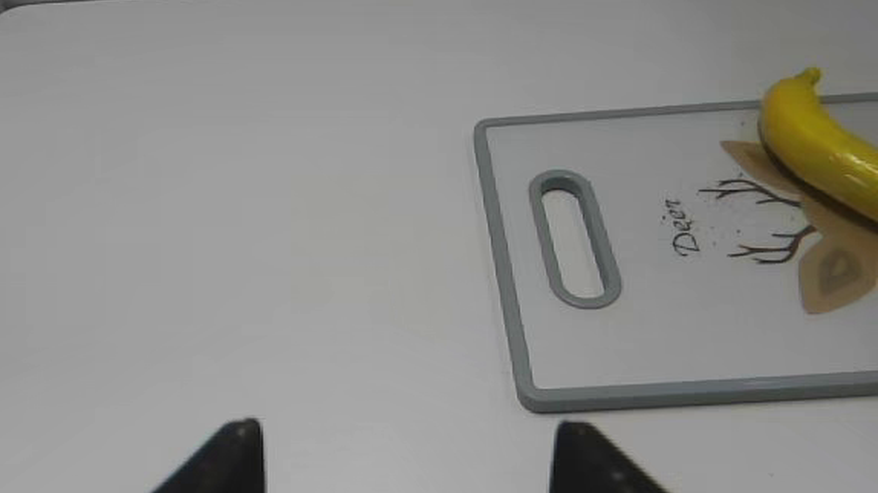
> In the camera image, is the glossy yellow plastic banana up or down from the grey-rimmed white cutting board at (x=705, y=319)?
up
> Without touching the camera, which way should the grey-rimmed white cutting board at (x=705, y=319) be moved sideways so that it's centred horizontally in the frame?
left
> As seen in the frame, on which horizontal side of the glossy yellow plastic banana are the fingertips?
left
